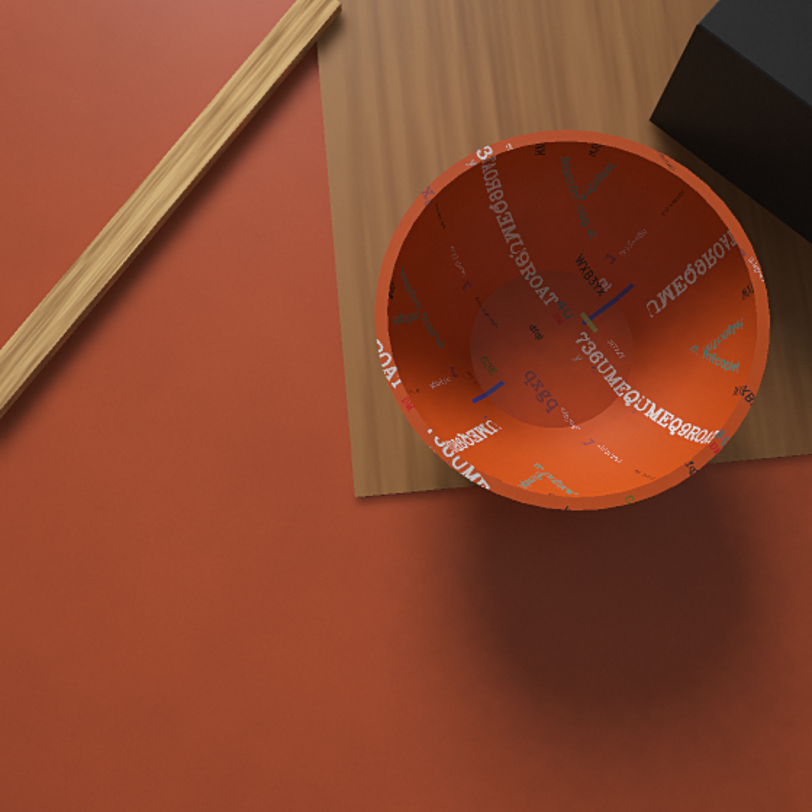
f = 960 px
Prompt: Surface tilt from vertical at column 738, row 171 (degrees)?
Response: 0 deg.

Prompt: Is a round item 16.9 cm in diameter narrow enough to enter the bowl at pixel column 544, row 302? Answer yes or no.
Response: No.

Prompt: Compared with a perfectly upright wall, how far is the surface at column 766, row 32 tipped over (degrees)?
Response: 90 deg.

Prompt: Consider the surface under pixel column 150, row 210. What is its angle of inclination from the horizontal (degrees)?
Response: 0 deg.

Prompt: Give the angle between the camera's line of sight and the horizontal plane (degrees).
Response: 79 deg.

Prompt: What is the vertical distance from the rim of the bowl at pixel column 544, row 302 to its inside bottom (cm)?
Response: 3.8 cm.

